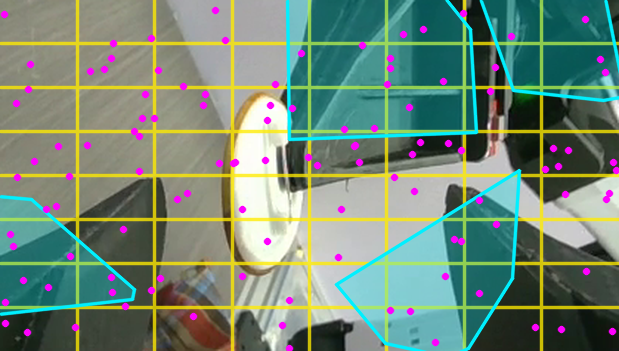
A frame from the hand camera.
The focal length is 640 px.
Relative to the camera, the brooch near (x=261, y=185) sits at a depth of 15 centimetres.
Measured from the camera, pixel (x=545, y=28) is 30 centimetres away.
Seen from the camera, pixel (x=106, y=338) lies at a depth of 11 centimetres.
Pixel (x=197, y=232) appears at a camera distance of 69 centimetres.
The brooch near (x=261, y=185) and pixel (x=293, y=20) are 66 centimetres apart.
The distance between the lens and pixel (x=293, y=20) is 78 centimetres.
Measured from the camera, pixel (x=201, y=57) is 81 centimetres away.
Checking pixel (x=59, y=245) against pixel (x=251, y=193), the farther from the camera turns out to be pixel (x=251, y=193).
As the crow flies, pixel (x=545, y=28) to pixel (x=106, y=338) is 26 centimetres.
